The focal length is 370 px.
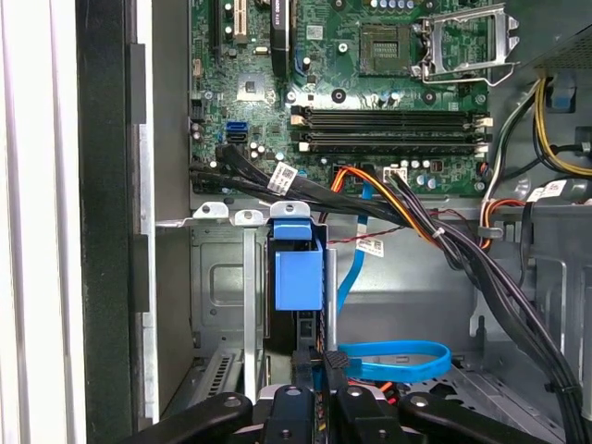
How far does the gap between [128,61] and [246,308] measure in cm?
11.3

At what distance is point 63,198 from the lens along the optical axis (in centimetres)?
31.5

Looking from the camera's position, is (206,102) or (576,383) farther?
(206,102)

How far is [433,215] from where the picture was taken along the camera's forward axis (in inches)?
12.29

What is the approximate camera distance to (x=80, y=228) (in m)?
0.142

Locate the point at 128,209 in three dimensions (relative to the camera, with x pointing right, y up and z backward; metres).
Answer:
(-0.065, 0.007, -0.143)

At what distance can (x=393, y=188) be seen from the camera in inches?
10.59

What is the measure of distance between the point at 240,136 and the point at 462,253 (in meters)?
0.187

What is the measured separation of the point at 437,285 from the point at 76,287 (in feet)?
1.045

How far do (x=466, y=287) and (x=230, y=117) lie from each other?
0.829ft

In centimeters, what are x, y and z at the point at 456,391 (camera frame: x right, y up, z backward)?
(12.4, -12.6, -27.8)

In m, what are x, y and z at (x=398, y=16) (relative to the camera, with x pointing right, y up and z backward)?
(0.085, 0.174, -0.299)

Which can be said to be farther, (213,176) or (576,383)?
(213,176)

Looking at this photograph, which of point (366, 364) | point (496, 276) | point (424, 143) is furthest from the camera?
point (424, 143)

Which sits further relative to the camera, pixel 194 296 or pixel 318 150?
pixel 194 296

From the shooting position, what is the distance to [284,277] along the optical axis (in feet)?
0.529

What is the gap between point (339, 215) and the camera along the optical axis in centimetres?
30.7

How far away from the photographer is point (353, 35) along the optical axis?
0.299 meters

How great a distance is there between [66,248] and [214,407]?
0.917 feet

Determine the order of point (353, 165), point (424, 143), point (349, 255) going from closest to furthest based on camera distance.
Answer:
point (424, 143) < point (353, 165) < point (349, 255)

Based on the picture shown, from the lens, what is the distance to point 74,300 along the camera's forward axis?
31.9cm

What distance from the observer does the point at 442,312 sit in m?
0.327
